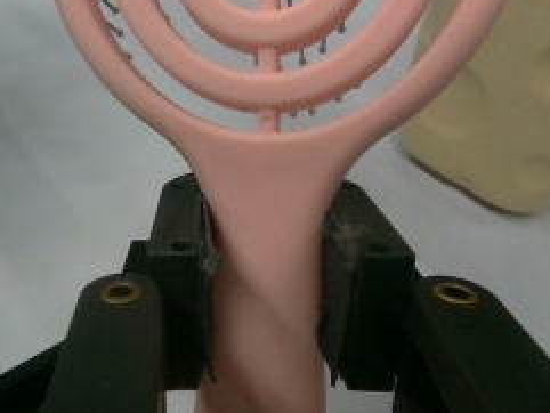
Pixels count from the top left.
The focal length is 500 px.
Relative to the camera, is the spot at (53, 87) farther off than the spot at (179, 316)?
yes
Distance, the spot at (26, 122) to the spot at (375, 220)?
~27.6 centimetres
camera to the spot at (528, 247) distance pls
~24.0 centimetres
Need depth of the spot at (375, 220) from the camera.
~8.6 centimetres
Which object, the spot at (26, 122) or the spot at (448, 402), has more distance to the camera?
the spot at (26, 122)
